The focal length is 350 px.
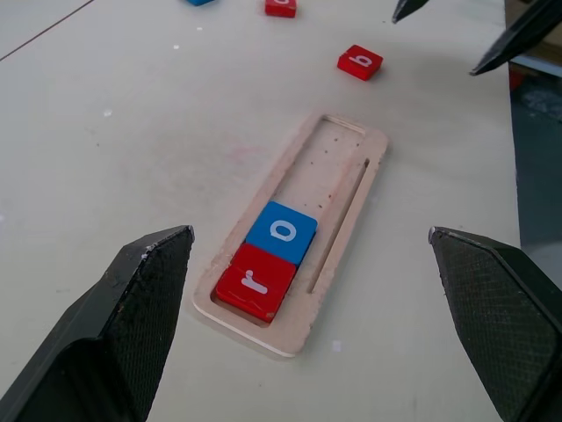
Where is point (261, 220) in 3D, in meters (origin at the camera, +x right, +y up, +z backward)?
(-0.011, -0.004, -0.191)

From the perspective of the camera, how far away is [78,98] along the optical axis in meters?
0.235

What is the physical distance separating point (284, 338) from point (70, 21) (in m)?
0.299

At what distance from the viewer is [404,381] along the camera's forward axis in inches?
6.45

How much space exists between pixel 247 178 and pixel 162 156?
0.184 feet

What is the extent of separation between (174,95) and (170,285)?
7.87 inches

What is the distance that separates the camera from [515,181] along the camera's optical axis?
0.251m

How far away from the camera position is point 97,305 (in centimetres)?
6.2

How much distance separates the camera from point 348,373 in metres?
0.163

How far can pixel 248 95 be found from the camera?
0.851ft

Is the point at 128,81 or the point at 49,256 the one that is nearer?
the point at 49,256

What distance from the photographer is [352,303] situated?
182 mm

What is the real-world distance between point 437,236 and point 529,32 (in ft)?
0.577

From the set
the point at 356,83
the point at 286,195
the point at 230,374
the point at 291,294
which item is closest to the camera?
the point at 230,374

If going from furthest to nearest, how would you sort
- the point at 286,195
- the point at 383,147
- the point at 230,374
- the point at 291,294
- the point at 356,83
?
the point at 356,83 > the point at 383,147 > the point at 286,195 > the point at 291,294 > the point at 230,374

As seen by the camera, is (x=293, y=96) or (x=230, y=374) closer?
(x=230, y=374)

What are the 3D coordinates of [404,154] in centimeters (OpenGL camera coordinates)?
(8.8, 4.2, -24.8)

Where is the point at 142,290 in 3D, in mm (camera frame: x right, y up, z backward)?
(-28, -16, -69)

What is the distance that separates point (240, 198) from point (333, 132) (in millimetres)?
87

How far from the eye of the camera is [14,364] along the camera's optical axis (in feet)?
0.481

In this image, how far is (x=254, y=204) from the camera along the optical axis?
0.203 m

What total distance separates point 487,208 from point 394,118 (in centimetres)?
9.4

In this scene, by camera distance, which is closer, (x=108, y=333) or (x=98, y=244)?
(x=108, y=333)
